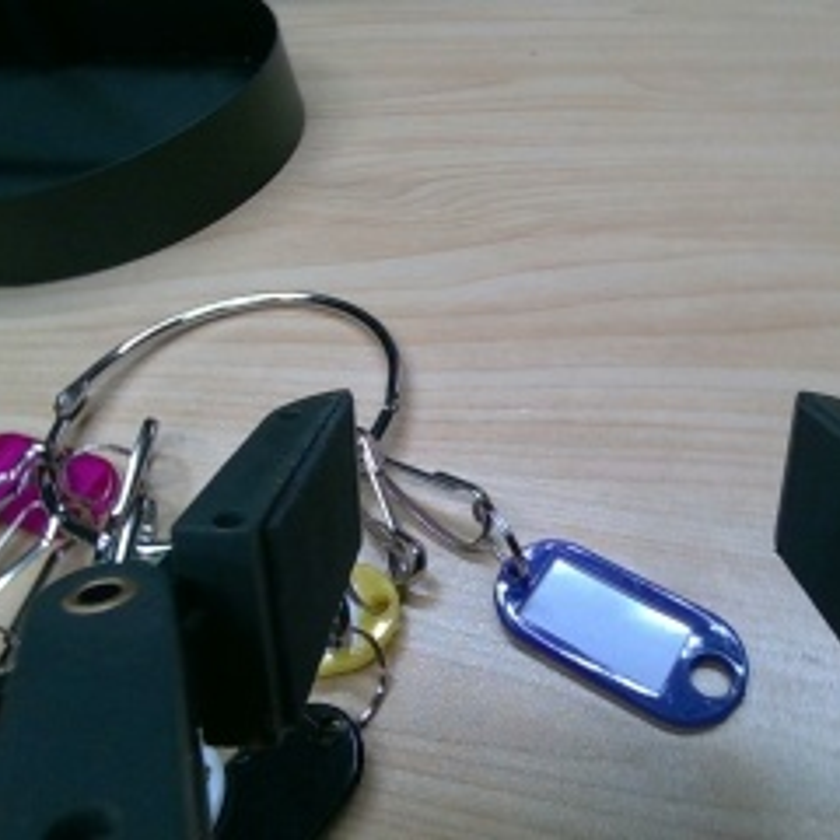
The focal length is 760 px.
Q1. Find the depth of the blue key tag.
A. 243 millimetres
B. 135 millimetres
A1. B

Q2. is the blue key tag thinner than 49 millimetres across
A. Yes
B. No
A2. A

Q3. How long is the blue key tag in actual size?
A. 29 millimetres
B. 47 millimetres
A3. B

